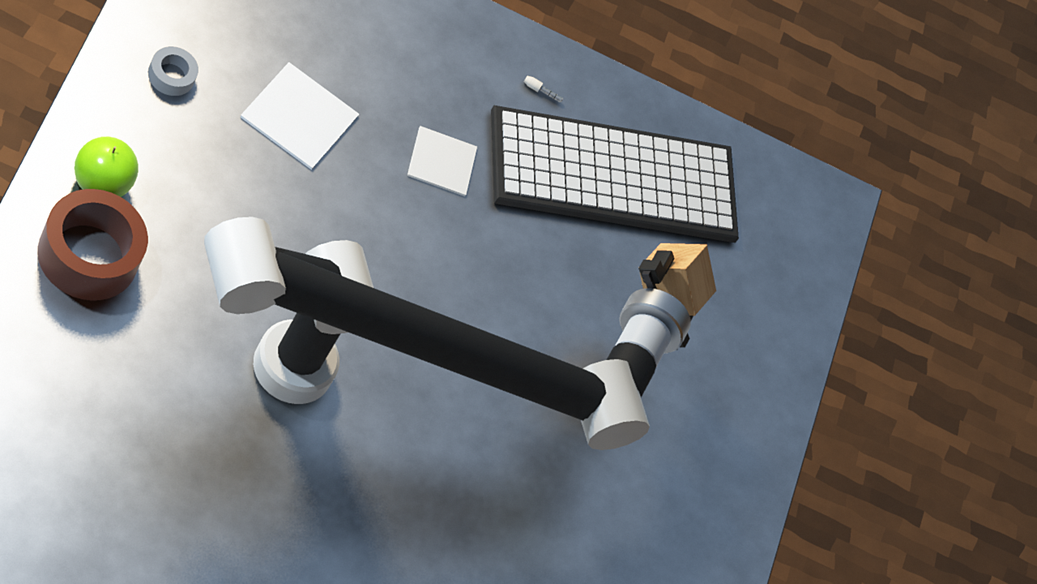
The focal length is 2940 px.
| straight-line distance the tile seen at column 442, row 161 to the keyboard seen at column 612, row 174 | 0.7 ft. |
| the tile seen at column 442, row 161 range from camera | 11.1 ft. |
| Distance (point column 669, row 332, point column 74, row 197) | 2.1 ft. |
| point column 506, row 118 depth from viewpoint | 11.2 ft. |
| the keyboard seen at column 612, row 174 depth (from camera) | 11.3 ft. |
